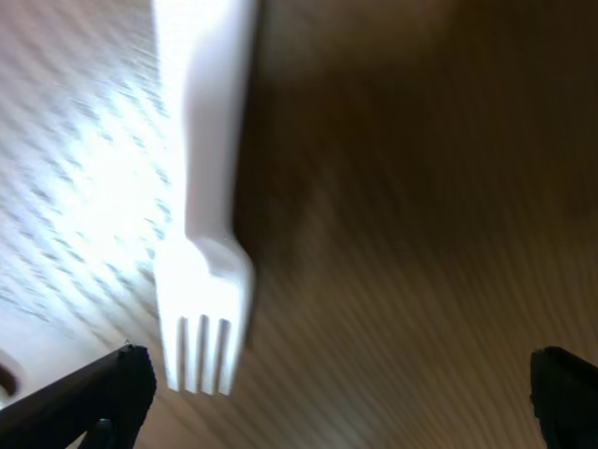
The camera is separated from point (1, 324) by 0.13 m.
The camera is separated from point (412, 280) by 0.13 m.
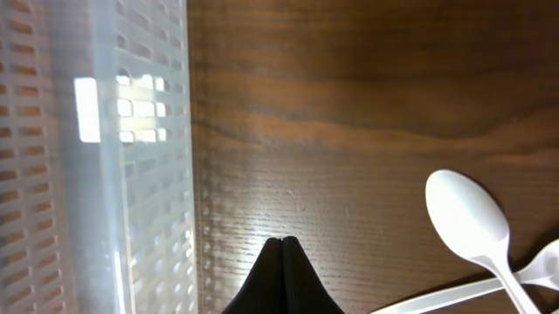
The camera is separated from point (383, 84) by 0.18 m.
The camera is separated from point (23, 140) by 0.20 m.
